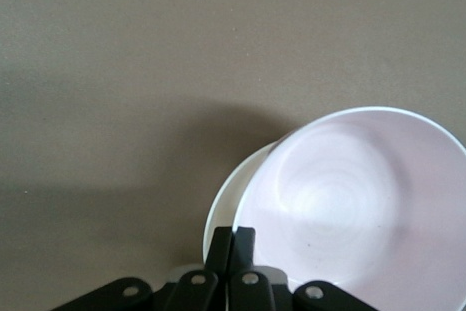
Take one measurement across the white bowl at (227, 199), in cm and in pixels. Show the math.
Real span ~ 6.6 cm
Edges: (202, 249), (257, 150)
Apparent span = sqrt((257 - 202)**2 + (249 - 150)**2) = 113 px
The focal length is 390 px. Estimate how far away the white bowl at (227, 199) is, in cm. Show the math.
Distance = focal length * real span / apparent span = 390 * 6.6 / 113 = 22.8 cm
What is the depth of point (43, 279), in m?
0.218
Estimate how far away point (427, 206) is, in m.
0.192
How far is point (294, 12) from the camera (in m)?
0.246
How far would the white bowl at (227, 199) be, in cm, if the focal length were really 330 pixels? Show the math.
Distance = focal length * real span / apparent span = 330 * 6.6 / 113 = 19.3 cm
